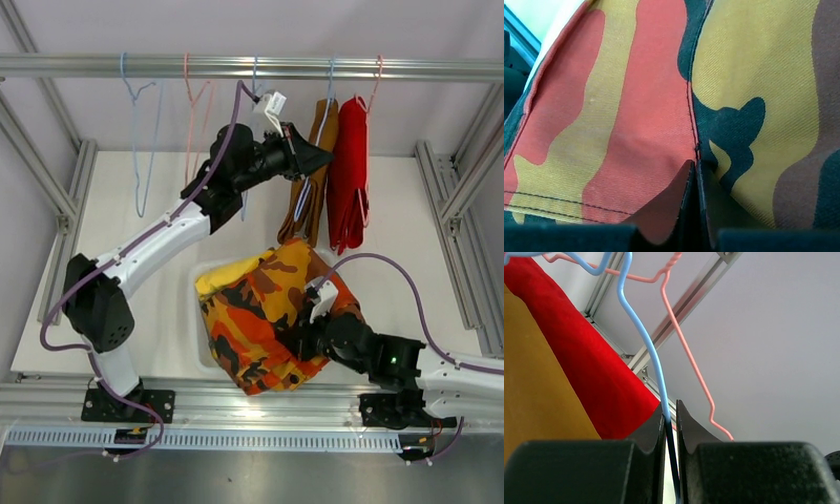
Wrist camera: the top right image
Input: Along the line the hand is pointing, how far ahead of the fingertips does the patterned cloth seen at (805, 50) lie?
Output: Around 0.7 cm forward.
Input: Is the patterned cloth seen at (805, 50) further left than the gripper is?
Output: No
